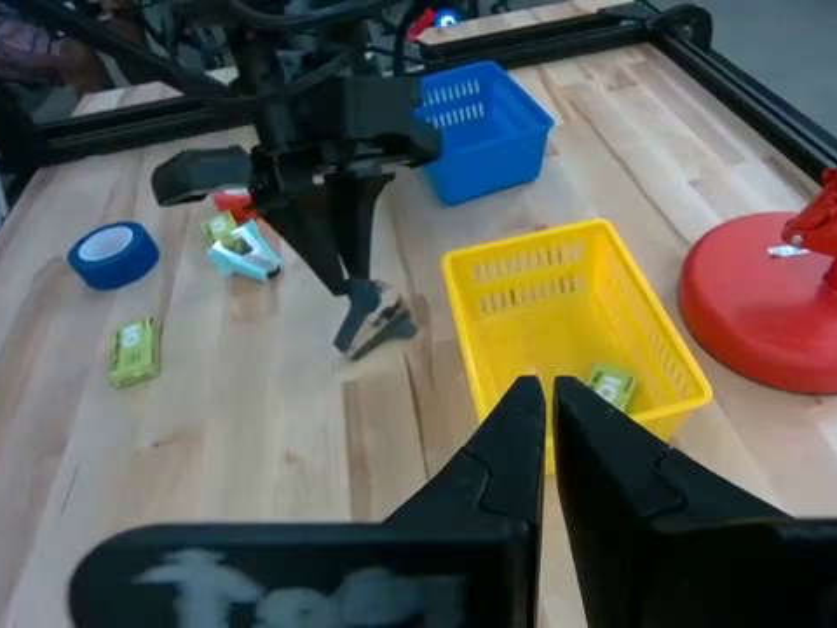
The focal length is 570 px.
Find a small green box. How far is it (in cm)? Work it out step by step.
Position in the image: (133, 360)
Endpoints: (111, 354), (158, 351)
Span in pixels = √((158 − 111)² + (354 − 351)²) = 47 px
Physical span ≈ 3.3 cm
Depth = focal length × physical span / span in pixels = 570 × 3.3 / 47 = 40.0 cm
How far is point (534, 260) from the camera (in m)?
0.370
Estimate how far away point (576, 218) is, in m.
0.458
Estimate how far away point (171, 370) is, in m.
0.385
